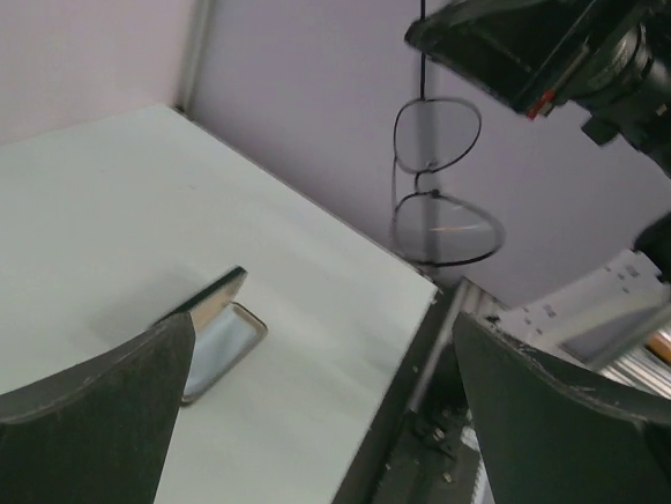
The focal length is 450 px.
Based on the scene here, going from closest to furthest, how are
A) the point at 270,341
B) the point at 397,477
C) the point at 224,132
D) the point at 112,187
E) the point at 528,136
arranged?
the point at 397,477 → the point at 270,341 → the point at 112,187 → the point at 528,136 → the point at 224,132

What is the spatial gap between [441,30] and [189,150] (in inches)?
28.03

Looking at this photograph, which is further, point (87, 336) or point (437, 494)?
point (437, 494)

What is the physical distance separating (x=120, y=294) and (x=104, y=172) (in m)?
0.261

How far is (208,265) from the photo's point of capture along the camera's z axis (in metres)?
0.682

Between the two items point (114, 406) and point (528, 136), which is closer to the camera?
point (114, 406)

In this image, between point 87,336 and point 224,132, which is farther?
point 224,132

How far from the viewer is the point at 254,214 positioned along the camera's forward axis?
814 millimetres

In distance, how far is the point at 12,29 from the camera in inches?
23.80

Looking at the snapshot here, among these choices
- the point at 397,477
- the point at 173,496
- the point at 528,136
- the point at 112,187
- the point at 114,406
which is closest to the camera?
the point at 114,406

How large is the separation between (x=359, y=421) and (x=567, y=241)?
1.666 feet

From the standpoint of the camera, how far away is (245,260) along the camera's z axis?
720mm

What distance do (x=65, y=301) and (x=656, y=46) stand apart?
2.065ft

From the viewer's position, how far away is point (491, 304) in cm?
90.7

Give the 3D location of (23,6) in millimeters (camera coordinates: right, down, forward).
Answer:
(-422, -331, 602)

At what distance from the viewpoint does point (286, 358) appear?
616mm

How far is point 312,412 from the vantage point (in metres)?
0.575

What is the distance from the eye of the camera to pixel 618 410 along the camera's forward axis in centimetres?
6.9

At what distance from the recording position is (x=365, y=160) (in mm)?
906

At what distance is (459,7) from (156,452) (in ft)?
0.875

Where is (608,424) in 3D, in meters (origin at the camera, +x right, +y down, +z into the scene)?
(0.041, 0.026, 0.068)

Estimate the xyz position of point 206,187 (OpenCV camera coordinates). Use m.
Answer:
(-0.235, -0.116, 0.813)

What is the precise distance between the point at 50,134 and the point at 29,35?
0.547 feet
